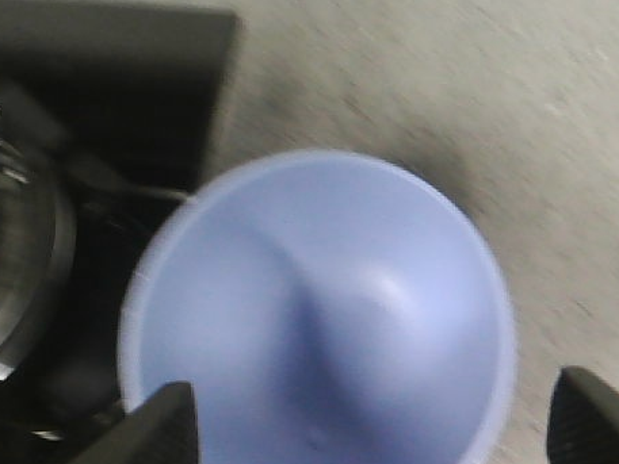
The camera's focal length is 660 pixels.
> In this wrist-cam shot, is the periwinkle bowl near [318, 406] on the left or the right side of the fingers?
Left!
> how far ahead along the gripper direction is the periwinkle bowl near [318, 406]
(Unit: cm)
Looks like 15.8 cm.
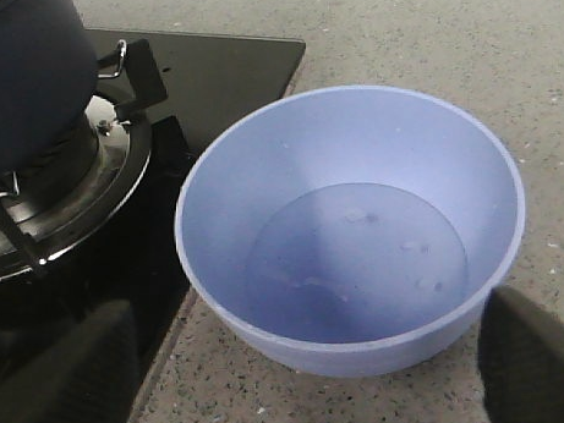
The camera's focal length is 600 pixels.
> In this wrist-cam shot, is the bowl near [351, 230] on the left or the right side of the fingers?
Right!
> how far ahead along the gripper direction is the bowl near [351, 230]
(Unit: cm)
Looks like 18.8 cm.
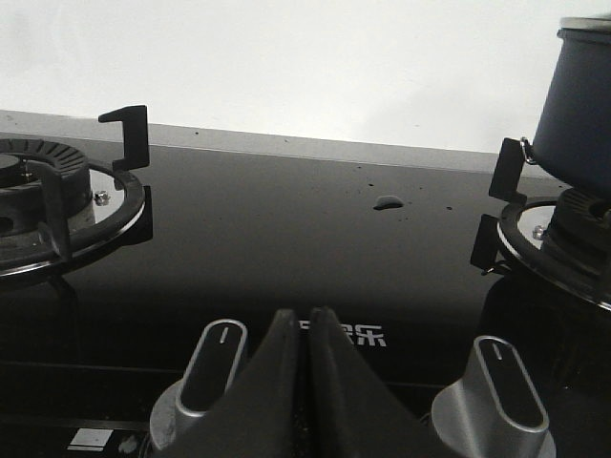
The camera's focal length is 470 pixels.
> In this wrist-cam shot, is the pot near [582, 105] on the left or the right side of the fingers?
Right!
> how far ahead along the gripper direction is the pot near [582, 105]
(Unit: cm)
Looks like 17.6 cm.
